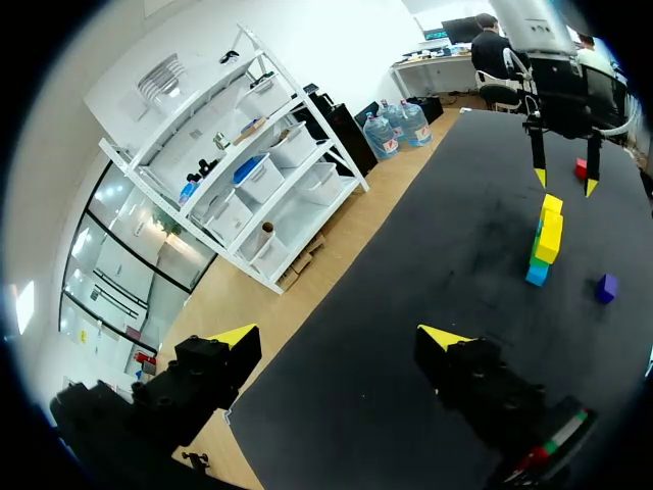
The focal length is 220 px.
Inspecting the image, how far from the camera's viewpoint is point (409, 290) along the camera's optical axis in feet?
1.09

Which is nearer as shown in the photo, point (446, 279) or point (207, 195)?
point (446, 279)

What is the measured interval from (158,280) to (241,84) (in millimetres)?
2644

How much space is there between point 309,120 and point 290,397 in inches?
69.47

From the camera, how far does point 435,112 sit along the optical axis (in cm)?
177.4

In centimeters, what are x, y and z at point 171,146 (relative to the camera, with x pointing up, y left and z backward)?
(76.6, 122.3, -110.8)

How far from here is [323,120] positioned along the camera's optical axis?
4.331 feet

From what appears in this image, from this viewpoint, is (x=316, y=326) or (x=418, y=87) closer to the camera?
(x=316, y=326)

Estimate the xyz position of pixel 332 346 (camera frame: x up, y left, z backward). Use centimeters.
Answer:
(-16.8, 0.8, -34.5)

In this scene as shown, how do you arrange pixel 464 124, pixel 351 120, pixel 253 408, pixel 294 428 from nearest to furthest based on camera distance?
1. pixel 294 428
2. pixel 253 408
3. pixel 464 124
4. pixel 351 120

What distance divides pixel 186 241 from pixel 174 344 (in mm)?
1423

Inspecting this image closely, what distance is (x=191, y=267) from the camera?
2547mm

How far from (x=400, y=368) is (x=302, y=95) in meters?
1.50

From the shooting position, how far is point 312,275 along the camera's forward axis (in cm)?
152.4

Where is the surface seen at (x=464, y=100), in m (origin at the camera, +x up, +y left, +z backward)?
(1.866, -1.604, -1.844)

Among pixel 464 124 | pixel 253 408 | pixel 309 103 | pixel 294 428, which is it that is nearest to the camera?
pixel 294 428

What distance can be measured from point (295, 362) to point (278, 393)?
0.247 feet

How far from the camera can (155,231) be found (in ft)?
6.83

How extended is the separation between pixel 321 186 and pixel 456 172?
1202 millimetres

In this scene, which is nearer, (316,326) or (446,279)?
(446,279)

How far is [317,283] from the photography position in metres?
1.45

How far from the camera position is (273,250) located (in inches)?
56.90

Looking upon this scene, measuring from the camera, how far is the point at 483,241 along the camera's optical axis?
11.90 inches
